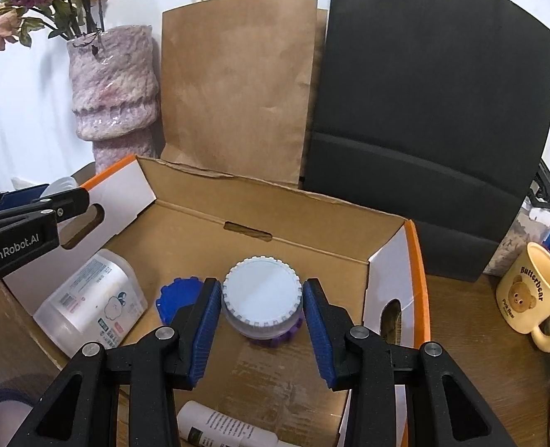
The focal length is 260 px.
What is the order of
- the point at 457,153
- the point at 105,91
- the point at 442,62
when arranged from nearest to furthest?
the point at 442,62 → the point at 457,153 → the point at 105,91

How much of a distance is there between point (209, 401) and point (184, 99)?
1.024 feet

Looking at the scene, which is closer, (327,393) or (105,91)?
(327,393)

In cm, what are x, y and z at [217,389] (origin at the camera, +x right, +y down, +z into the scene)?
(-4.0, 11.9, 15.1)

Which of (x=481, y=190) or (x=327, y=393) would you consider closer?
(x=327, y=393)

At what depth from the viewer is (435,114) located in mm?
173

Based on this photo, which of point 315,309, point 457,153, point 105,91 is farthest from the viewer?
point 105,91

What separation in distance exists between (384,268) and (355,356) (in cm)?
17.0

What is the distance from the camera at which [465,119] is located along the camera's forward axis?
165 mm

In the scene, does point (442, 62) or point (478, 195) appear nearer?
point (442, 62)

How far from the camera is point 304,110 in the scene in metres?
0.24

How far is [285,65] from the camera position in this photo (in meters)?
0.22

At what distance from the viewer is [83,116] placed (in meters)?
0.23

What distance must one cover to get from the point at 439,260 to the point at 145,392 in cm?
29.8

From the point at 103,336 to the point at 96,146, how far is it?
268mm

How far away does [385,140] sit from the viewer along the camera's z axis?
0.655 feet

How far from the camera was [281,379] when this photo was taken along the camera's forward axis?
16.3 centimetres

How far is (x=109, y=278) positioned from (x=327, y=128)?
0.21 meters

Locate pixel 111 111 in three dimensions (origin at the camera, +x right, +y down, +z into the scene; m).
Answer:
(-0.197, -0.137, 0.243)

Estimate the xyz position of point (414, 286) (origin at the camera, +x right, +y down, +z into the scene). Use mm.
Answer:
(102, 45, 162)

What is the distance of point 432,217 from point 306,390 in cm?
19.8

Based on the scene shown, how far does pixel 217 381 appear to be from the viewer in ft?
0.51

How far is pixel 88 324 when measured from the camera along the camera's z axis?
0.12 meters
